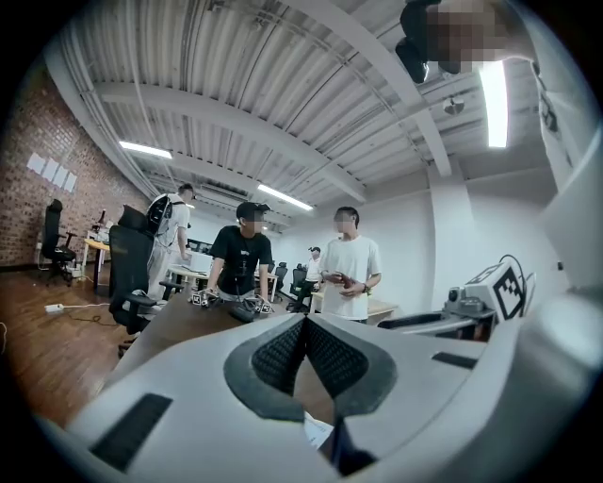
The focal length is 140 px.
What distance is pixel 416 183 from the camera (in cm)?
195.7

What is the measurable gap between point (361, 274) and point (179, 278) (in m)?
2.37

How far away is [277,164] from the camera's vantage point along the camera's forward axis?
2.64 meters

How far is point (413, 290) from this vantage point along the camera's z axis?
1.77m

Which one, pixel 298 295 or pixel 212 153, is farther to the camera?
pixel 298 295

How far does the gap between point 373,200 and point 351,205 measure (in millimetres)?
549

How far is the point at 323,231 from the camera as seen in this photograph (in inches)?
146.64

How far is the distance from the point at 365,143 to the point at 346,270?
193.9cm

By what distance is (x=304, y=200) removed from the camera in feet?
12.84

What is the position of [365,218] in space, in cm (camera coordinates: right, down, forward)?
(126.0, -47.0, 277.0)

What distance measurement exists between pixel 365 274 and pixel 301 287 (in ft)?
7.93

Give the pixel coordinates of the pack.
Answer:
(317, 433)

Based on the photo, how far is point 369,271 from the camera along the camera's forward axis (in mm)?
1059

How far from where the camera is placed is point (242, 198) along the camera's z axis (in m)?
3.87

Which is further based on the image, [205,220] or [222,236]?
[205,220]

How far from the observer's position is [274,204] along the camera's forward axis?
4381 mm

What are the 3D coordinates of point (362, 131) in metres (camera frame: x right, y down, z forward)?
(0.810, -1.522, 1.601)

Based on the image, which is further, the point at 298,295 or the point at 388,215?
the point at 298,295
